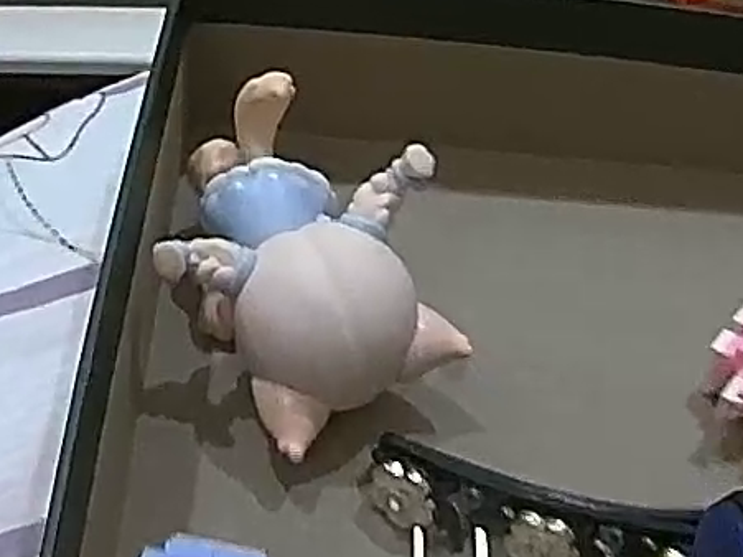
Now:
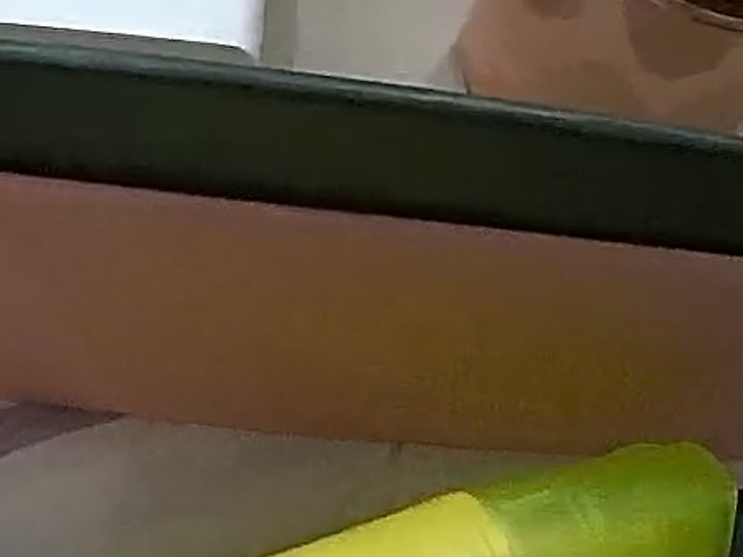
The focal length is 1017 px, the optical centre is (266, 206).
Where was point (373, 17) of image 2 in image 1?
out of view
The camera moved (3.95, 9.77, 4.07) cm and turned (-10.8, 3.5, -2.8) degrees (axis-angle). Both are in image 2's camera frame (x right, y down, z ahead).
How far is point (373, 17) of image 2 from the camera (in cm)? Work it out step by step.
Same point in image 1: out of view, so can't triangulate
Estimated depth: about 16.0 cm
